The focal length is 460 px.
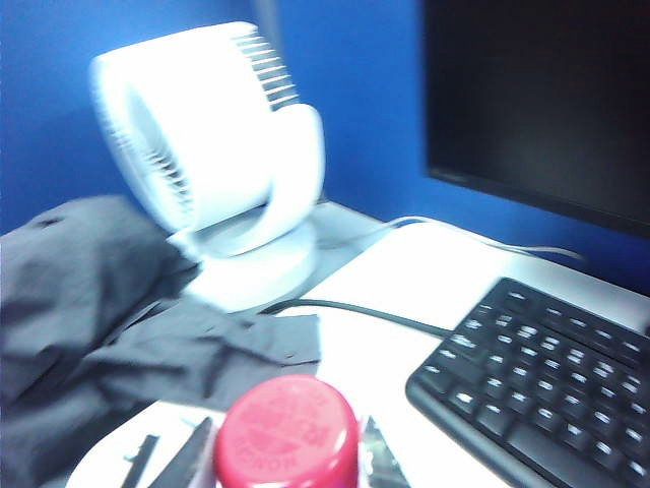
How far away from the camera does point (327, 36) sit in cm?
59.6

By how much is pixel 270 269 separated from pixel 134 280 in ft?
0.493

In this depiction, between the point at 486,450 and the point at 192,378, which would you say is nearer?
the point at 486,450

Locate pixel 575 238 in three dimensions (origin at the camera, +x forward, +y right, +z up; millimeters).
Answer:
(475, 250, 4)

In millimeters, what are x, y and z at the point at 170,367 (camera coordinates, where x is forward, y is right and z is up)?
(373, -129, -101)

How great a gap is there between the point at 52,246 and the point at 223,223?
0.204 metres

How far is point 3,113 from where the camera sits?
472 millimetres

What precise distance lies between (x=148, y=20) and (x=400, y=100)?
313 mm

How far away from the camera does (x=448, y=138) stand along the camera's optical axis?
0.359 meters

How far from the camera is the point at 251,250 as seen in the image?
22.03 inches

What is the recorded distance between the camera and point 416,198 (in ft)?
2.012

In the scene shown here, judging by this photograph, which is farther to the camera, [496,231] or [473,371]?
[496,231]

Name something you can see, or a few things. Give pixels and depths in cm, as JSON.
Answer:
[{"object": "cap", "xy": [287, 436], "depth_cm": 8.9}]

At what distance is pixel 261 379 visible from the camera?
1.261ft

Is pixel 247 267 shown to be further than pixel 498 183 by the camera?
Yes

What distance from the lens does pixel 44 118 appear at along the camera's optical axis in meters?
0.501

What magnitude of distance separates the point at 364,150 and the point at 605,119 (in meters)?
0.396

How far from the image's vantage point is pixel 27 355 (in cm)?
34.8
